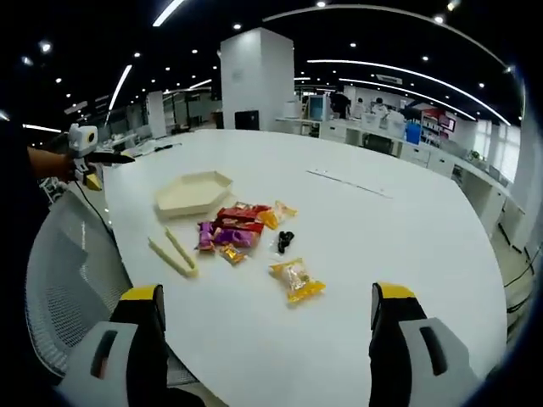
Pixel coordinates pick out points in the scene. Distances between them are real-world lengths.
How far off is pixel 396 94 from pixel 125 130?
960.4 centimetres

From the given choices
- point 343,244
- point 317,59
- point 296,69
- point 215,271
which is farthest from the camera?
point 296,69

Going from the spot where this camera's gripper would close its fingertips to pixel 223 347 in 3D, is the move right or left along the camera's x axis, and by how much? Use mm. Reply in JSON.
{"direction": "left", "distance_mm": 62}

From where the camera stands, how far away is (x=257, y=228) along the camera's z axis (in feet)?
1.081

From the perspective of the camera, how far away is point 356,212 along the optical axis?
38.0cm

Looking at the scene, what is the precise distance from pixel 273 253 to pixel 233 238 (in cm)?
7.1

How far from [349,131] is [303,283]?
251.2 centimetres

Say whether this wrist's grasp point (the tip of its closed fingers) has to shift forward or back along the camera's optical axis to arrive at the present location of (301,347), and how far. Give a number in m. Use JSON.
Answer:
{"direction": "forward", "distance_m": 0.028}

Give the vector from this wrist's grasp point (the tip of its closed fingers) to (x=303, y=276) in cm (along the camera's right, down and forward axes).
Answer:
(3.5, 3.6, 9.4)

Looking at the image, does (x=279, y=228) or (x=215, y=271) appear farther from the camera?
(x=279, y=228)

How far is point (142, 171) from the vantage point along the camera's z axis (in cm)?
69.1

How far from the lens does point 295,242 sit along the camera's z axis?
30.9 centimetres

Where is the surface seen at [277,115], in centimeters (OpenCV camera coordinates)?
(16.2, -167.1, 294.2)

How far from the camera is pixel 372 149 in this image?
281.7cm

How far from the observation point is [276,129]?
3.026 meters

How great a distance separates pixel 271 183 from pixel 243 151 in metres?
0.405

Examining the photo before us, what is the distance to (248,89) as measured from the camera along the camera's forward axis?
2624mm

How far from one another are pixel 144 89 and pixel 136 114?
3.096 ft

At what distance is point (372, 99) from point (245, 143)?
691.5 centimetres

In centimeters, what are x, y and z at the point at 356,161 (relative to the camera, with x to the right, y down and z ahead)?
(39.7, -20.8, 71.5)

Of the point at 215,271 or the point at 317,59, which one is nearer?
the point at 215,271

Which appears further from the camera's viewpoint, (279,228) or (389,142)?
(389,142)

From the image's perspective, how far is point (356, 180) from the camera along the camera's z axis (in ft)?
1.765

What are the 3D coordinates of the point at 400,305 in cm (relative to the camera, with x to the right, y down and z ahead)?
(7.0, 5.2, 6.5)

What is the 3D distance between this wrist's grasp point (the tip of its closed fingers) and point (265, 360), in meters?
0.114

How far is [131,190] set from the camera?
523 mm

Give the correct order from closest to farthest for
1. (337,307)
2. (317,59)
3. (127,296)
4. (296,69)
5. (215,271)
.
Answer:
(127,296) < (337,307) < (215,271) < (317,59) < (296,69)
